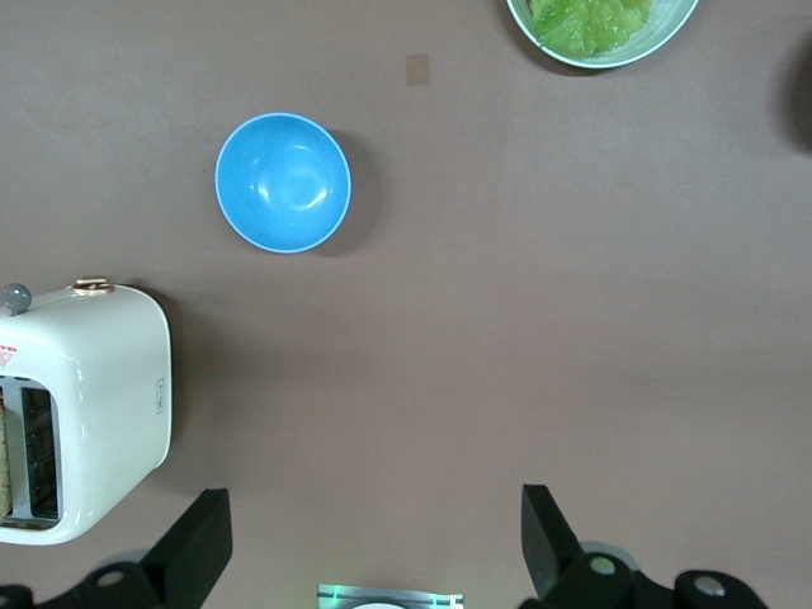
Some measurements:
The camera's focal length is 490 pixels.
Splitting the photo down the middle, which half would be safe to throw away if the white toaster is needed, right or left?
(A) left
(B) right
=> B
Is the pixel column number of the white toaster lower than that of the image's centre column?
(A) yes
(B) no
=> A
